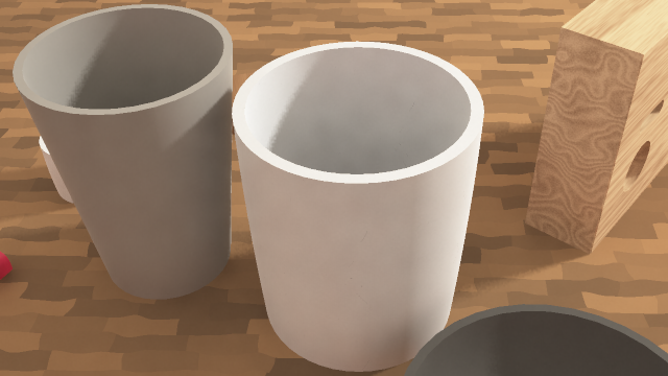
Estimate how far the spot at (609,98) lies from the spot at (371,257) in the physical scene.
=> 4 inches.
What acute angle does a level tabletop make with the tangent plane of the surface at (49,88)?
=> 83 deg.
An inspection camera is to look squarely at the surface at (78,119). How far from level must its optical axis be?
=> 5 deg.
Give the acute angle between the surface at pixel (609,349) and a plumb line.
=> 28 deg.
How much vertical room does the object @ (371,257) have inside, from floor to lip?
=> 3 inches.
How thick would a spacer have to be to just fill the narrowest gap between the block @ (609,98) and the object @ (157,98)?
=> 4 inches.
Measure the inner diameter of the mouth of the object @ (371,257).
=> 3 inches.
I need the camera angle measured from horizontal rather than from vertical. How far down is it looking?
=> 40 deg.
